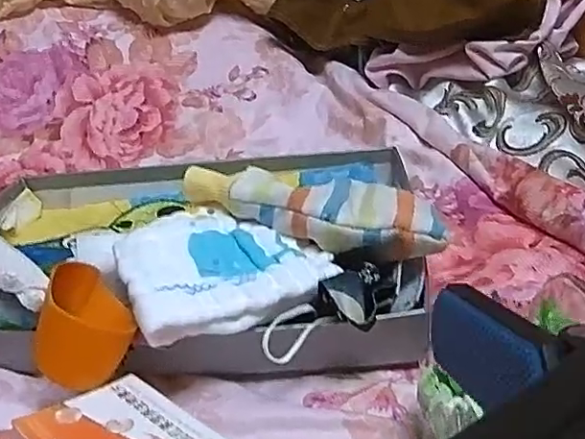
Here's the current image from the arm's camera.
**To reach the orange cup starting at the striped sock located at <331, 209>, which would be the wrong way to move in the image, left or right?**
right

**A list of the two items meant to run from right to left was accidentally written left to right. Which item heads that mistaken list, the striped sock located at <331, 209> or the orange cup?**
the orange cup

